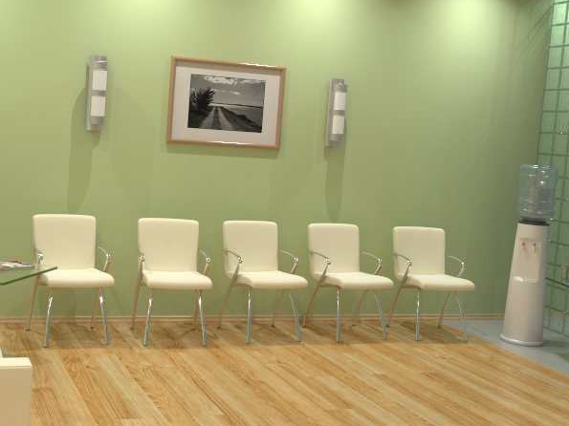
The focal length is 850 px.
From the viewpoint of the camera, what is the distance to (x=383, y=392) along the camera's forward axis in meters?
5.58

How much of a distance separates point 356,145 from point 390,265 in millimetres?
1145

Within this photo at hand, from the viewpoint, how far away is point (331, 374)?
5.86 meters

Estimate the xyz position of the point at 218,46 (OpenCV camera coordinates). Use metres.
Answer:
(-0.54, -1.36, 6.88)

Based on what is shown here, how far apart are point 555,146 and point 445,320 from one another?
190 centimetres

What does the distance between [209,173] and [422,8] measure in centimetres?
243

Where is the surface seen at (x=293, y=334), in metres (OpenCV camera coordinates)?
(0.07, 0.99, 6.93)

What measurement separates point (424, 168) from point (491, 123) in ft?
2.65

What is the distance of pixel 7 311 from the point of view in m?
6.45

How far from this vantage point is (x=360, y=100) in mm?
7455

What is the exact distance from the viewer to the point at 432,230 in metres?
7.65

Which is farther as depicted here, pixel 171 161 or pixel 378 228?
pixel 378 228

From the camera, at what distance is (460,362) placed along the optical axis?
21.4 feet

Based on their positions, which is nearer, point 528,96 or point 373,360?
point 373,360

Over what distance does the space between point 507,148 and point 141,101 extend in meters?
3.54

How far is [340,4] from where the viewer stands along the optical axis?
7.28 metres

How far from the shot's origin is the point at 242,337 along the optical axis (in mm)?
6678

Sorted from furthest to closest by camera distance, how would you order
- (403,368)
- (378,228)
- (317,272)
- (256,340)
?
(378,228) → (317,272) → (256,340) → (403,368)

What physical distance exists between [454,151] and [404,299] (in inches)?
56.2

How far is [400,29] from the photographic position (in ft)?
24.7

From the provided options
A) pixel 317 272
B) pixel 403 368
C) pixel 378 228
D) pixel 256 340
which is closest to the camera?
pixel 403 368

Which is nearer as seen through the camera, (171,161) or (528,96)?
(171,161)

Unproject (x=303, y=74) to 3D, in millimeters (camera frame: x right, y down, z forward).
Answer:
(159, -1180, 7214)
